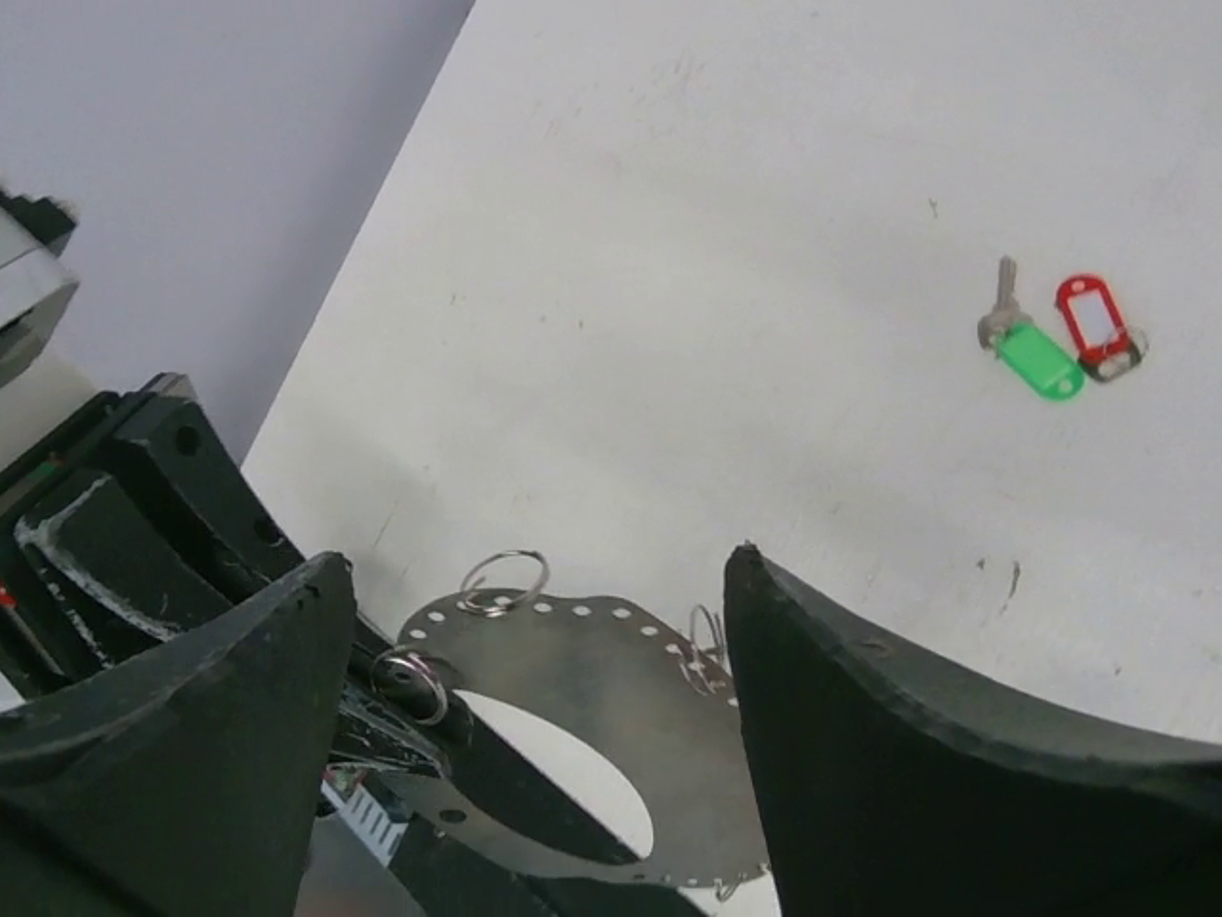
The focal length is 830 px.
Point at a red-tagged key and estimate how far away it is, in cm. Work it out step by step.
Location: (1106, 344)
Edge pixels: (1071, 277), (1120, 374)
Span in the image = sqrt((1120 - 1071)**2 + (374 - 277)**2) = 109 px
True span ~ 5.6 cm
Distance = focal length * true span / span in the image = 830 * 5.6 / 109 = 42.6 cm
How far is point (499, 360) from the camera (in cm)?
63.3
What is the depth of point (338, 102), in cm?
76.7
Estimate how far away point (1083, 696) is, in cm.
37.5
